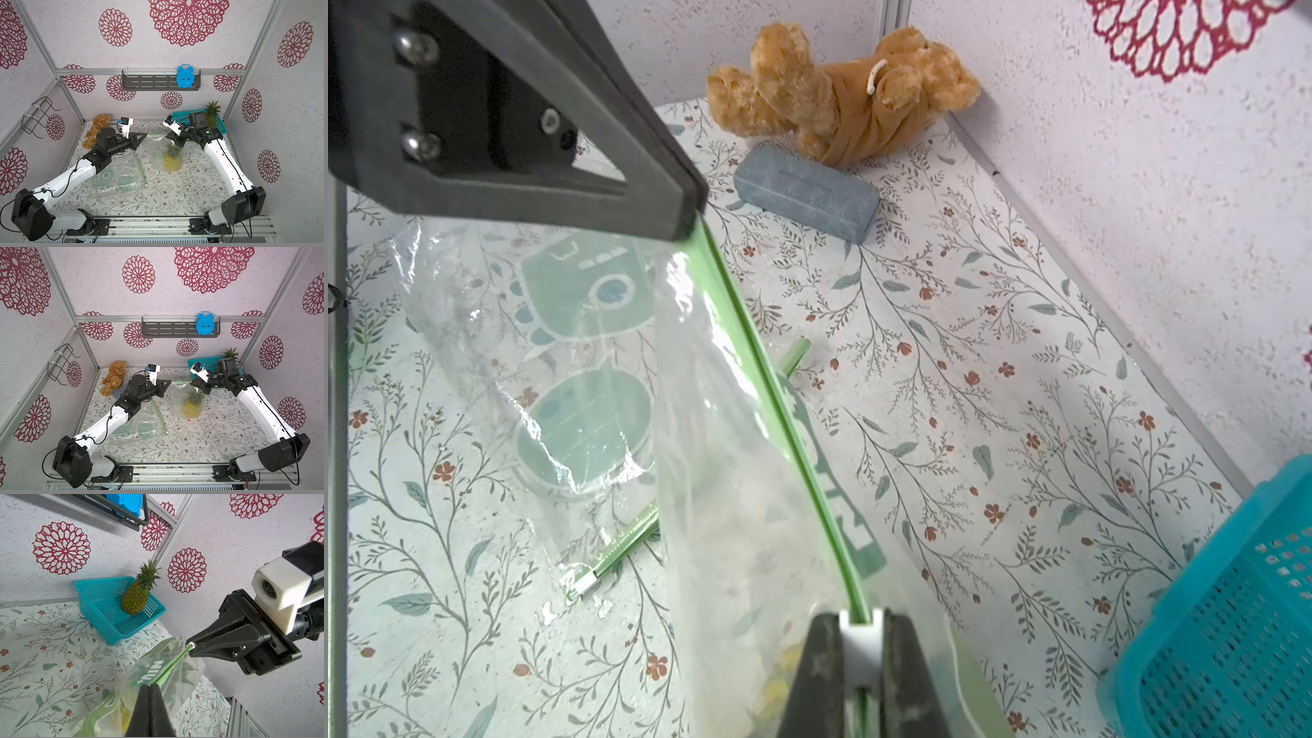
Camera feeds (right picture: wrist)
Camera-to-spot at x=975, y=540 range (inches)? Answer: 15.6in.
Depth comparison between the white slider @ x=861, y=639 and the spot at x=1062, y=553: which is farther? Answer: The farther one is the spot at x=1062, y=553.
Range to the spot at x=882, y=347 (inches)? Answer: Close to 19.2in.
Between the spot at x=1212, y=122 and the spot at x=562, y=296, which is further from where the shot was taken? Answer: It's the spot at x=562, y=296.
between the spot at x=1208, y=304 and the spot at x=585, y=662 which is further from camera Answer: That would be the spot at x=1208, y=304.
